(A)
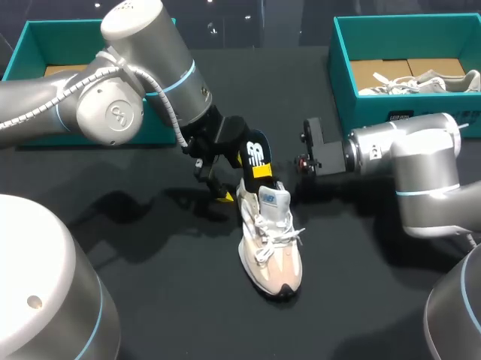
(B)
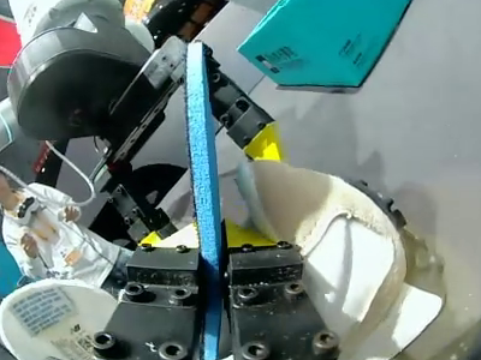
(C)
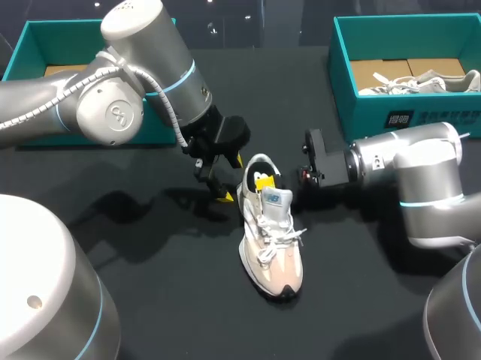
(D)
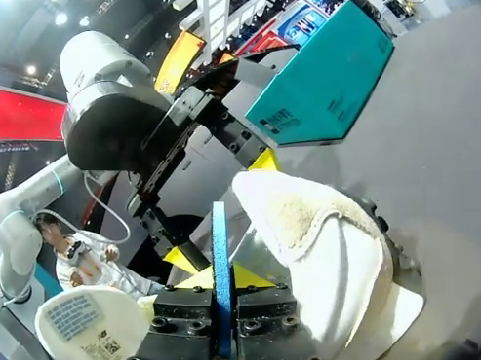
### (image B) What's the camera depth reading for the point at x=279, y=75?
Roughly 20 in

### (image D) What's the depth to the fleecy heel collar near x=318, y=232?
Roughly 3 in

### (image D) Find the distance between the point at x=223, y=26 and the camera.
Roughly 220 in

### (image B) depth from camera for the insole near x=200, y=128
Roughly 3 in

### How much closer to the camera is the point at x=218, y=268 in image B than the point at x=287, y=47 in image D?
94 in

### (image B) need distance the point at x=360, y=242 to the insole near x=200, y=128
Roughly 3 in

